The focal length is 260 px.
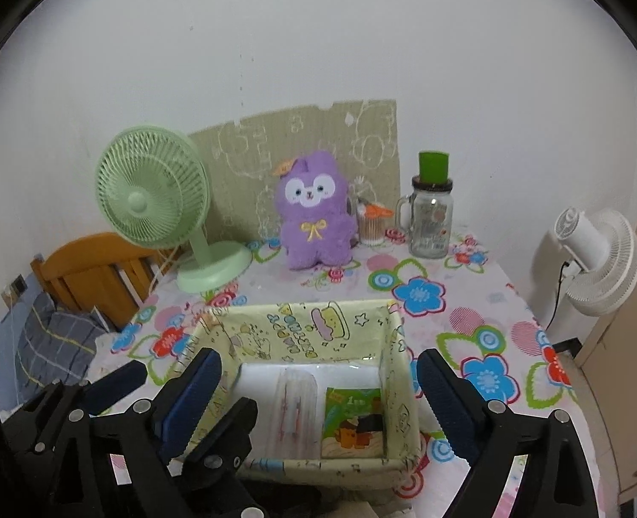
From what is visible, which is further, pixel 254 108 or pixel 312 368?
pixel 254 108

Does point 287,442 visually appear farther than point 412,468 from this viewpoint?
Yes

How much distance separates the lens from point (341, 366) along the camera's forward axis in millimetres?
276

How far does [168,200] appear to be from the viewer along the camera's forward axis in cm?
33.9

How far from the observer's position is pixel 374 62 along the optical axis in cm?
40.1

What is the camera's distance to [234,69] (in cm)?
41.4

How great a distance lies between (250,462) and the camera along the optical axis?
122 millimetres

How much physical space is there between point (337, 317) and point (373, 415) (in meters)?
0.10

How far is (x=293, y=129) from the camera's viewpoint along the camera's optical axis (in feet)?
1.60

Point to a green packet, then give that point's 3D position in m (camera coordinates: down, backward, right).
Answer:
[355,418], at (0.142, -0.201, 0.033)

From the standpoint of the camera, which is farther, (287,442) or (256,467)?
(287,442)

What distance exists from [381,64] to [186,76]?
1.340ft

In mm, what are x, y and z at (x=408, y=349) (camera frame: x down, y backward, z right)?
(111, -297, 112)

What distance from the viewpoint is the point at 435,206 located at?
403 millimetres

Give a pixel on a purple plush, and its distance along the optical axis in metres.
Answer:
(315, 213), 0.454 metres

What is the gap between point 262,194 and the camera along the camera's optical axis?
1.855 ft

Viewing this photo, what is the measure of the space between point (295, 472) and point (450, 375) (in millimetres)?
112

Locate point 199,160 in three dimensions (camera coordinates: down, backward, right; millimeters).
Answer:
(-147, -336, -173)

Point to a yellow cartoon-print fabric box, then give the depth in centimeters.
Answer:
(303, 328), 25.7 centimeters

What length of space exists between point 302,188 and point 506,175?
1.593 feet
